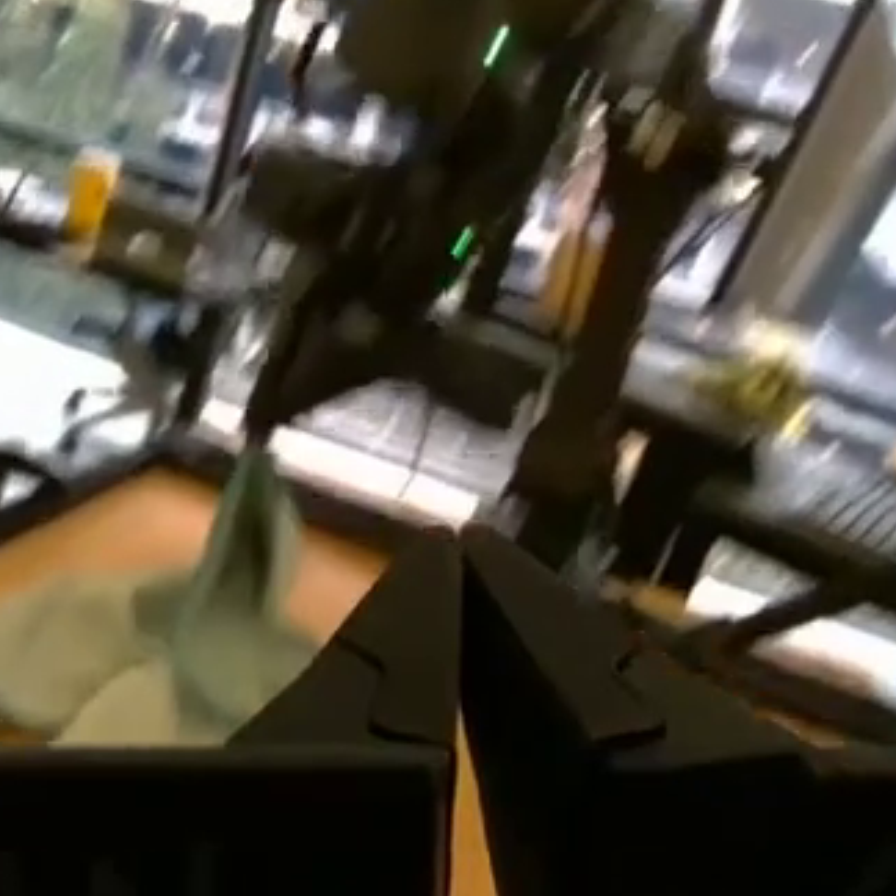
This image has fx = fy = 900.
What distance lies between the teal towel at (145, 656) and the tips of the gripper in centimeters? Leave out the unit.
43.9
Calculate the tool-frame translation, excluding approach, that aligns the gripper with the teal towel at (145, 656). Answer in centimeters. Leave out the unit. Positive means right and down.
(-13.7, 24.2)
